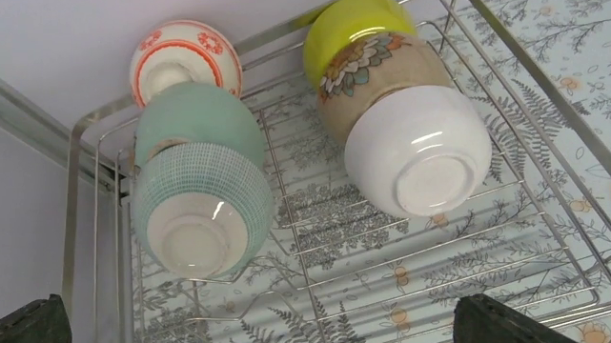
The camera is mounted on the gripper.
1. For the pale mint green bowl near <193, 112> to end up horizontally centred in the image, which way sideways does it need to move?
right
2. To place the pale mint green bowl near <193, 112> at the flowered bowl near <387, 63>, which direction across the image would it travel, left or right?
right
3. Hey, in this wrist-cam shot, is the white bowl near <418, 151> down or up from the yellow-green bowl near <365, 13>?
down
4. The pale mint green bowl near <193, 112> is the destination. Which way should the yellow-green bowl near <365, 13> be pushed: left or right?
left
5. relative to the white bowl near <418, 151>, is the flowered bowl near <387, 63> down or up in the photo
up
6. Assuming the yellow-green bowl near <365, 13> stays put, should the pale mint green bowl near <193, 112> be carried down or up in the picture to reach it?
up
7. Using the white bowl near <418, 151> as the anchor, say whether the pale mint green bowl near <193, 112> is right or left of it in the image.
left
